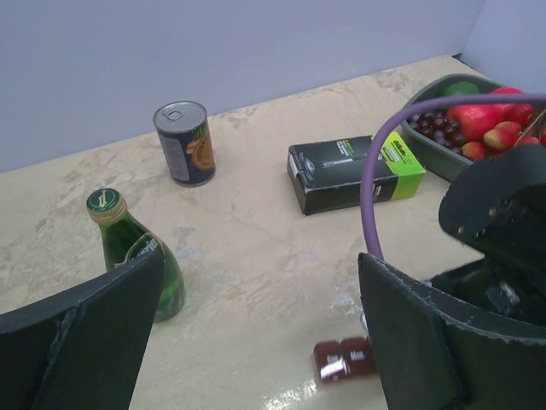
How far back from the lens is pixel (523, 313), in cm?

I'd say 22.6 cm.

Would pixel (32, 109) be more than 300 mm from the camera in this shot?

yes

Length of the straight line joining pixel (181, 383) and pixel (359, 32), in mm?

682 mm or so.

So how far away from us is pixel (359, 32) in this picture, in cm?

Looks like 66.9 cm.

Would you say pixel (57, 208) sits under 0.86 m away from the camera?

yes

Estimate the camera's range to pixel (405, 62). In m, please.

I'd say 0.786 m.

